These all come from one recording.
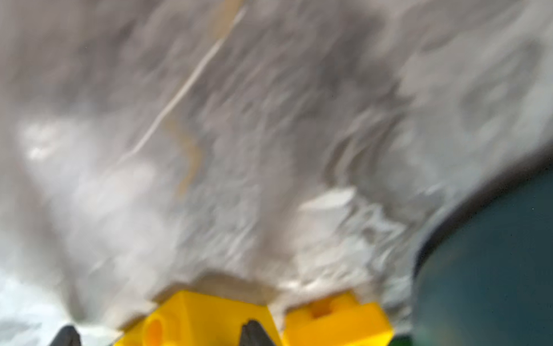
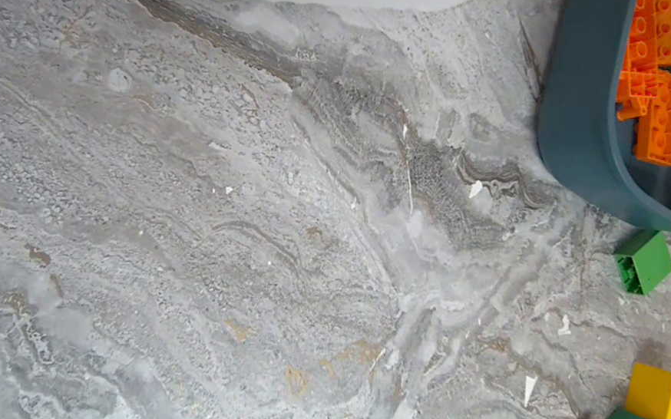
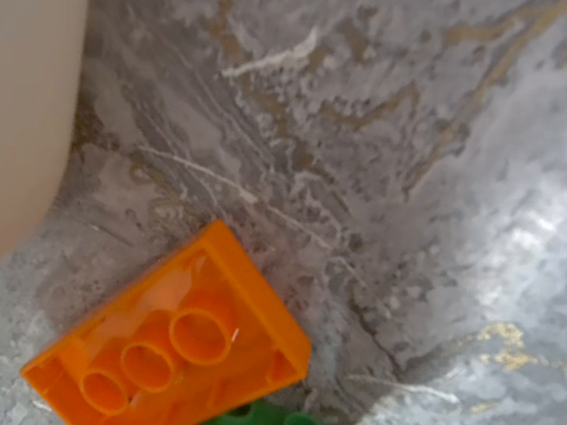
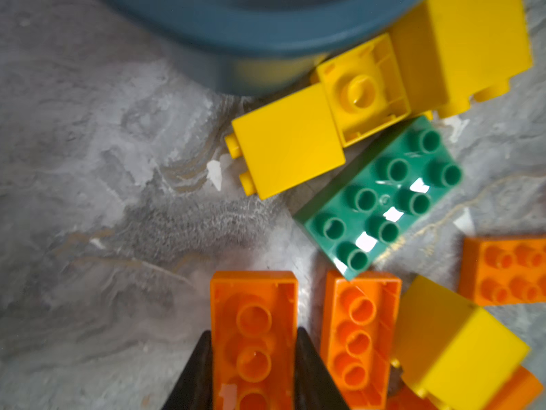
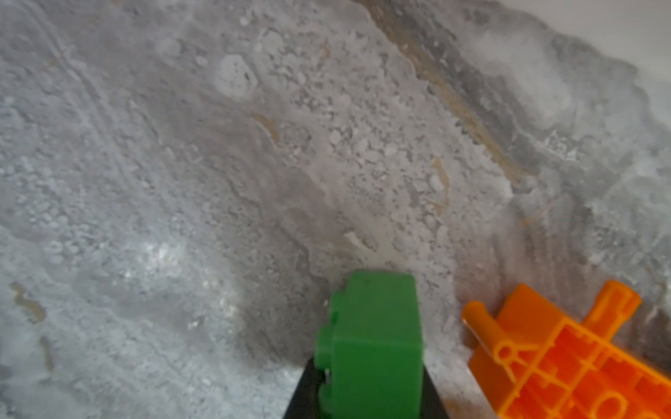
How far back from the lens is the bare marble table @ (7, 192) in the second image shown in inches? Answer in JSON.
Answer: {"value_in": 8.7}
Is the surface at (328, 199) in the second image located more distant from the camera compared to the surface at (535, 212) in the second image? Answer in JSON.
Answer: {"value": false}
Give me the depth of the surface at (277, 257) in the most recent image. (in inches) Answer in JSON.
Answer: {"value_in": 3.7}
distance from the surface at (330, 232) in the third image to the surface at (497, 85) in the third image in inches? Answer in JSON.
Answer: {"value_in": 1.4}
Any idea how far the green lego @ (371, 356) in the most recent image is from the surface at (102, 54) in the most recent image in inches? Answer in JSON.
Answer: {"value_in": 3.6}
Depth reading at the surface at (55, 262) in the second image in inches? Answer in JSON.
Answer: {"value_in": 9.0}
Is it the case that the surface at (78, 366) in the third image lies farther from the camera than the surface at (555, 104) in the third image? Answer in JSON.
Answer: {"value": true}
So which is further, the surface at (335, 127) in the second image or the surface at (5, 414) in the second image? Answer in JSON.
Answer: {"value": "surface at (335, 127) in the second image"}
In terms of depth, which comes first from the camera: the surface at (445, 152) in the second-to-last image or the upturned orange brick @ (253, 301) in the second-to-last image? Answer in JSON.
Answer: {"value": "upturned orange brick @ (253, 301) in the second-to-last image"}
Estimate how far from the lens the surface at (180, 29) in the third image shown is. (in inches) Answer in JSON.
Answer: {"value_in": 3.0}
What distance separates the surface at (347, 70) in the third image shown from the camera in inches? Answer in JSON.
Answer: {"value_in": 2.9}
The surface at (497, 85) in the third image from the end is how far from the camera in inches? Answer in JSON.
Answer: {"value_in": 2.8}
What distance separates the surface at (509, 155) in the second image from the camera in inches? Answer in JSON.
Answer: {"value_in": 13.5}
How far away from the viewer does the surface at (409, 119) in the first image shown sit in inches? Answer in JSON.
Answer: {"value_in": 3.3}
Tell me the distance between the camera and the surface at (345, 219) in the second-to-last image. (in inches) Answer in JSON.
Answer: {"value_in": 3.9}
